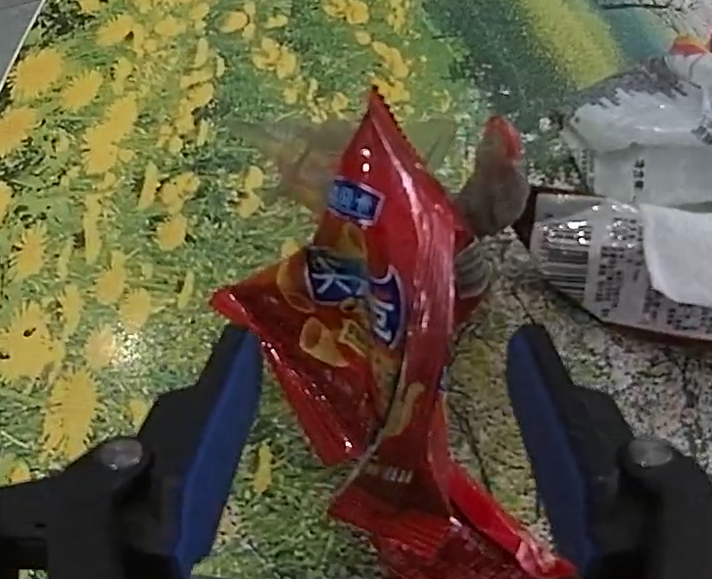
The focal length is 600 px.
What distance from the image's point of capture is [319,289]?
142 mm

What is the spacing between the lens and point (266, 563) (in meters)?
0.146

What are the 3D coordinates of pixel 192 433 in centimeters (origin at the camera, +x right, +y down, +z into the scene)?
(-2.4, 2.2, 8.7)

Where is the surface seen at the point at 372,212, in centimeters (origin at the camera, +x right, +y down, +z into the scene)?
(0.3, -1.6, 12.2)

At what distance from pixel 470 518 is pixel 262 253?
0.111 m

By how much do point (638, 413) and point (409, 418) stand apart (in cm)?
8.9

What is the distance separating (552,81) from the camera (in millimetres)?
251

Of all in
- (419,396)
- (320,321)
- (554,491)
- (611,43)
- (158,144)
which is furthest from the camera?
(611,43)

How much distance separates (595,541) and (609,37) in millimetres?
278

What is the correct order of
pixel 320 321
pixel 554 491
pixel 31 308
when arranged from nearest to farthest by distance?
pixel 554 491, pixel 320 321, pixel 31 308

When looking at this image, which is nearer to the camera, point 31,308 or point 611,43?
point 31,308

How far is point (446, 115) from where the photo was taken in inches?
9.35

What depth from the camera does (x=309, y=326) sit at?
15.3 cm

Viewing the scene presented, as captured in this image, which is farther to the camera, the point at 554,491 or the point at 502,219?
the point at 502,219

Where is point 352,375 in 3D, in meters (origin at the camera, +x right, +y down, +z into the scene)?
(-0.001, 0.021, 0.147)

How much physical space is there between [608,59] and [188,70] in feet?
0.669

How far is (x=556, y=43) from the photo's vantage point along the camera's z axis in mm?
268

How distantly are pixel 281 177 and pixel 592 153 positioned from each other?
112 millimetres

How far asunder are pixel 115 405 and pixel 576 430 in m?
0.136

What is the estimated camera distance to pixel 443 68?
0.837ft

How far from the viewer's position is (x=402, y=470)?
0.395 feet

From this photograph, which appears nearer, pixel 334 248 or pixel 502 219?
pixel 334 248

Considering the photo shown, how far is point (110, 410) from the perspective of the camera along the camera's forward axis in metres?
0.169
